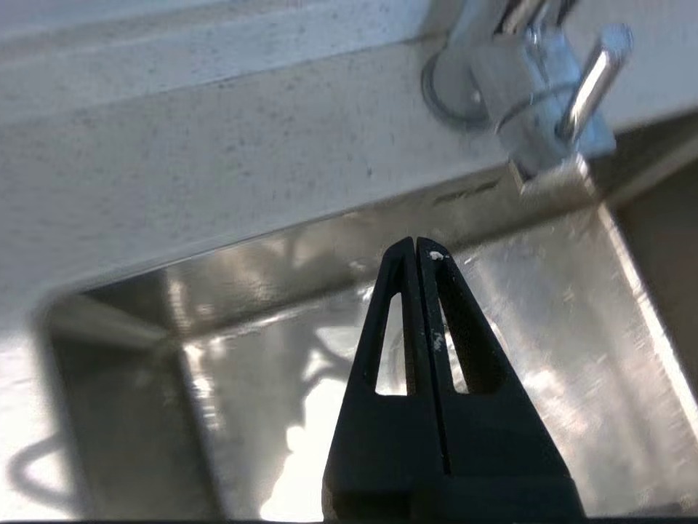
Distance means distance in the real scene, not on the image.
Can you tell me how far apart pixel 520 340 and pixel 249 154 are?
0.32 m

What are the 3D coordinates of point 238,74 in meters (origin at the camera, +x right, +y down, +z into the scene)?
(-0.060, -0.103, 0.265)

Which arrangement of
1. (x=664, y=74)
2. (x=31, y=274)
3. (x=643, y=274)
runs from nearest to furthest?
(x=31, y=274)
(x=664, y=74)
(x=643, y=274)

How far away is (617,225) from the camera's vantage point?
45.2cm

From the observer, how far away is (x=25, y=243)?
0.763 ft

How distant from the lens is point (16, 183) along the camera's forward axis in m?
0.24

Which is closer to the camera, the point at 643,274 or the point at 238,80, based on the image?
the point at 238,80

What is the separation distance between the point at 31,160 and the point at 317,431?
31.0 cm

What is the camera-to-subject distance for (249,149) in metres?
0.26

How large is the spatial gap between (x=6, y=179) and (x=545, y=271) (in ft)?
1.40

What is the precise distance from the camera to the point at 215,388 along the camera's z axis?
0.43 meters

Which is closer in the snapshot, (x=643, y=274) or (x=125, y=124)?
(x=125, y=124)

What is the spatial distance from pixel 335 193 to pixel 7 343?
168mm

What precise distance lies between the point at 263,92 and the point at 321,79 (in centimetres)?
3.4

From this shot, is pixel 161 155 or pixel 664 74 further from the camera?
pixel 664 74

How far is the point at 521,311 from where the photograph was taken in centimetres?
45.1

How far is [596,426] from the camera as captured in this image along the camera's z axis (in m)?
0.43

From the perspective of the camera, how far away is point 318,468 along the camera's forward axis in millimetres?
428

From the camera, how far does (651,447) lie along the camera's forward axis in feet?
1.40

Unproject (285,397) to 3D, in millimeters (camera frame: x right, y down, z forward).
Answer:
(-57, 125, 438)

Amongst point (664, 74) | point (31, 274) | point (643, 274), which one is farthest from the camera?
point (643, 274)

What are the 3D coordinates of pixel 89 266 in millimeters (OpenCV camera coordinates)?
(-124, 2, 235)

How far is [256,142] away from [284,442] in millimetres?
285
